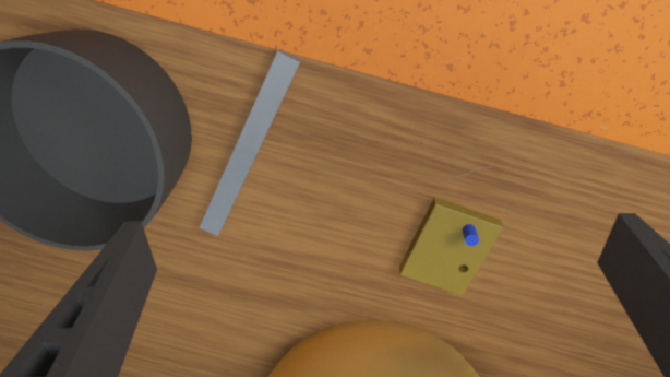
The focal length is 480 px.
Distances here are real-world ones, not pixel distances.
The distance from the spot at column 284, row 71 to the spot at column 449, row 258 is 169 millimeters.
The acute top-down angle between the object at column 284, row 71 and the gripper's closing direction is 62 deg.
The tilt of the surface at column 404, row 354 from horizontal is 82 deg.
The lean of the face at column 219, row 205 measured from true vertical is 90 deg.
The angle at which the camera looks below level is 62 deg.
